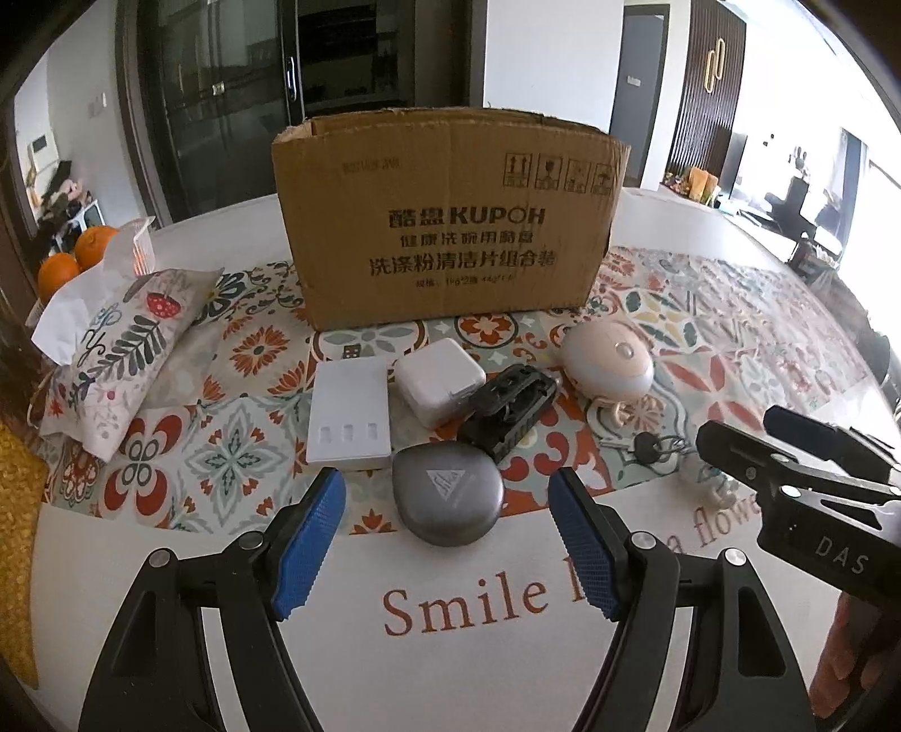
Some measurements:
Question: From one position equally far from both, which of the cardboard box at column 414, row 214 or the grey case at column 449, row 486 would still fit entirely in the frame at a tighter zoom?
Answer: the grey case

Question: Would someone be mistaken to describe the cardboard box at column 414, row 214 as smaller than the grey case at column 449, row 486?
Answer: yes

